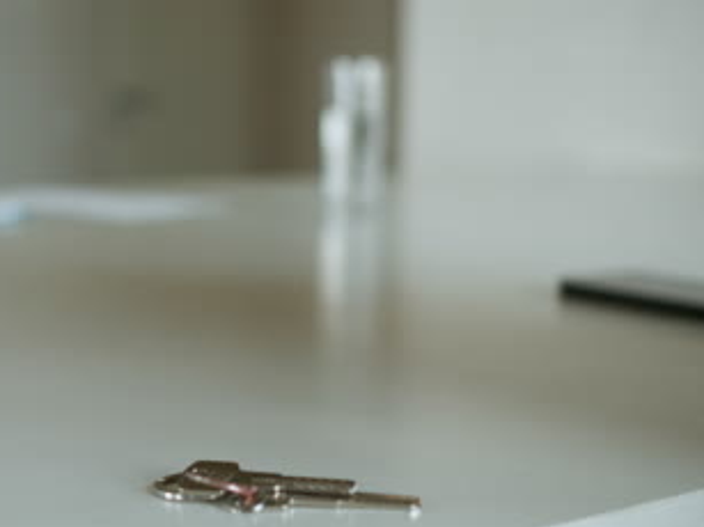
### I'm wondering how far point x=166, y=518 is from the keys on table at x=271, y=491.
3.5 cm

### Let me know the depth of the keys on table.
61.5 cm

### Point x=324, y=521 from point x=310, y=500, distance?
1.6 cm

### How far back from the lens is point x=88, y=505?
61.2 cm

